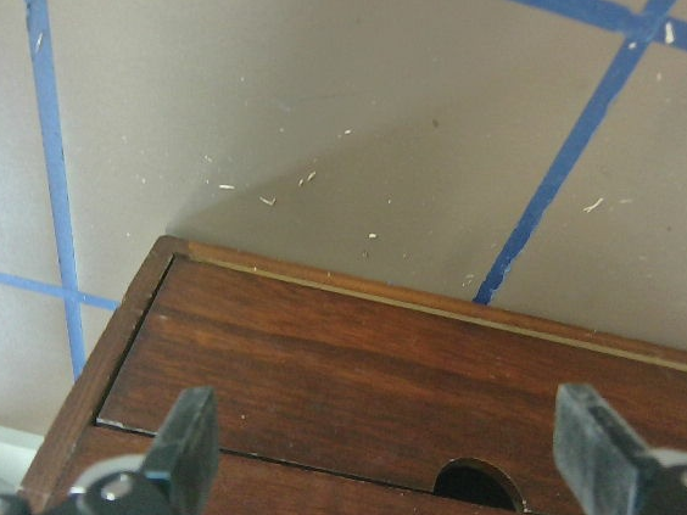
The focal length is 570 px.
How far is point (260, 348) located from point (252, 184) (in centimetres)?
8.2

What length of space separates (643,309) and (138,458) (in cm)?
28.6

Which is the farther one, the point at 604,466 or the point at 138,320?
the point at 138,320

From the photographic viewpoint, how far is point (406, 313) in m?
0.306

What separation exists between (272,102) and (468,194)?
10.2 centimetres

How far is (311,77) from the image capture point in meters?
0.244

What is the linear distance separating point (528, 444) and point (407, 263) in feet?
0.353

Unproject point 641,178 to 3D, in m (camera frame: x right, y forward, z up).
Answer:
(0.135, 0.257, 0.036)

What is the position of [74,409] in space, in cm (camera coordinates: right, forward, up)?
(-10.7, 22.8, -6.1)

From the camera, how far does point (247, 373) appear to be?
258 millimetres

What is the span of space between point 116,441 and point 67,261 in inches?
6.07

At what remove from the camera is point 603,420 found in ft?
0.390

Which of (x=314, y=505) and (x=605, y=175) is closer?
(x=314, y=505)

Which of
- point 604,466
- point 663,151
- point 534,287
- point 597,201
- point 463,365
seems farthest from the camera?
point 534,287

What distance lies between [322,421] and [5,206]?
0.215 metres

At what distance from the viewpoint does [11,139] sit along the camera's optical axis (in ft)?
0.933

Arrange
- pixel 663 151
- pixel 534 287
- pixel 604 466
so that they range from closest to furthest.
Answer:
pixel 604 466, pixel 663 151, pixel 534 287

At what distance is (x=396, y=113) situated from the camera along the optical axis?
9.87 inches

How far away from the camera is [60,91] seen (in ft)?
0.864

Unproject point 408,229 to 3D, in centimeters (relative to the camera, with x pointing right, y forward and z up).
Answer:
(3.4, 29.3, 1.4)

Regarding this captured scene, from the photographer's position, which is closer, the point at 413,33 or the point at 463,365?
the point at 413,33

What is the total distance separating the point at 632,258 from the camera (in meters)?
0.288

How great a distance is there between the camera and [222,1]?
0.746 feet
